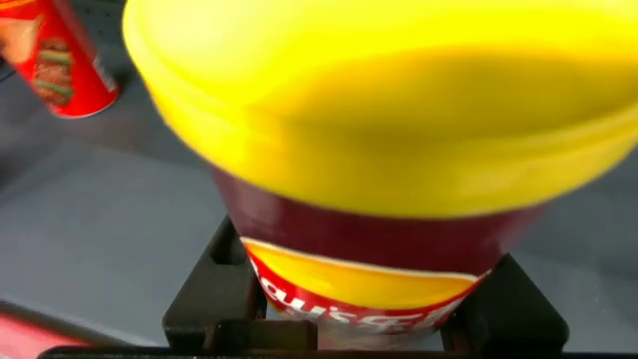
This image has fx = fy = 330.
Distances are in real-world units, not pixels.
Pixel (159, 286) and pixel (618, 283) are 328 millimeters apart.
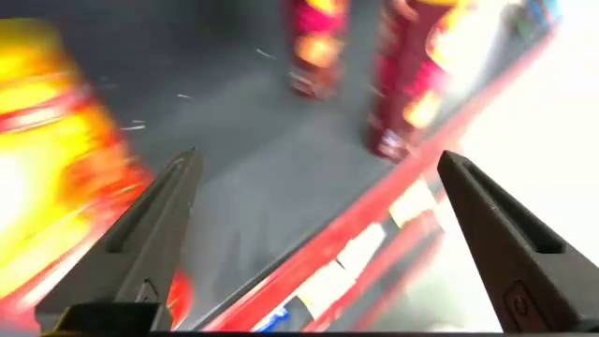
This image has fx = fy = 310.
Pixel (304, 38) and pixel (143, 57) are 211 millimeters apart.
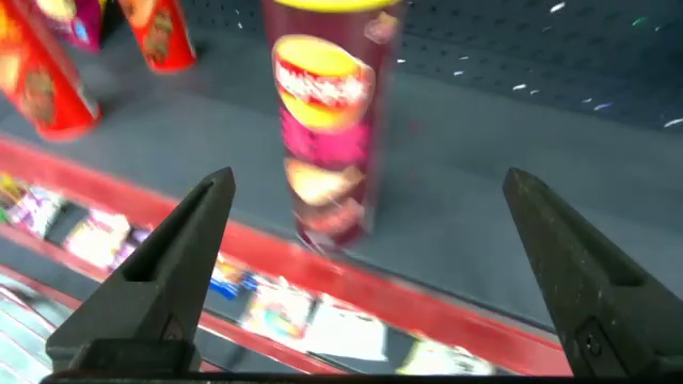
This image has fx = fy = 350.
Pixel (91, 188) and pixel (305, 83) are 309 millimeters apart.
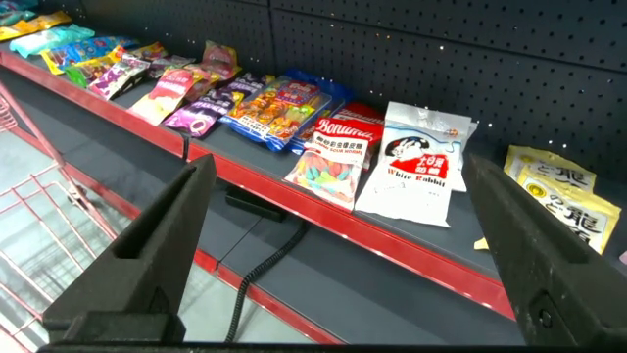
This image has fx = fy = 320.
Pixel (328, 92) and pixel (488, 101) are 312 millimeters apart.
